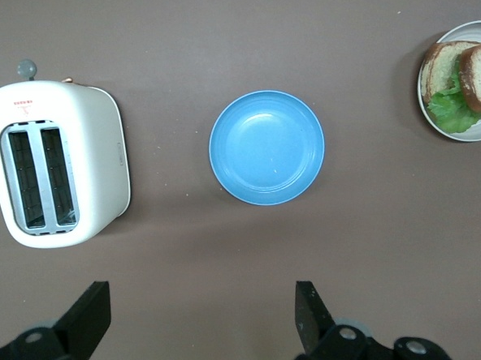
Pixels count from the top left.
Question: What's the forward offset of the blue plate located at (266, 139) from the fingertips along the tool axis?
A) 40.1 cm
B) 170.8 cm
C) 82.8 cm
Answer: A) 40.1 cm

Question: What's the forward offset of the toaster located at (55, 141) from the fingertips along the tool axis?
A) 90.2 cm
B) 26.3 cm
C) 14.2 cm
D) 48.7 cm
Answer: B) 26.3 cm

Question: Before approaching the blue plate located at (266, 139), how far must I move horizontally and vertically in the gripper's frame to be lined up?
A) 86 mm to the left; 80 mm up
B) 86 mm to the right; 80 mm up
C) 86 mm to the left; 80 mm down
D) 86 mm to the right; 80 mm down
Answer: B) 86 mm to the right; 80 mm up

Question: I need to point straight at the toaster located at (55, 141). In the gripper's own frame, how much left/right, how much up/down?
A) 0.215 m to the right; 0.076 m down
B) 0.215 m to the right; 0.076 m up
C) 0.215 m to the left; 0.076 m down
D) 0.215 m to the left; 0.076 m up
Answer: D) 0.215 m to the left; 0.076 m up

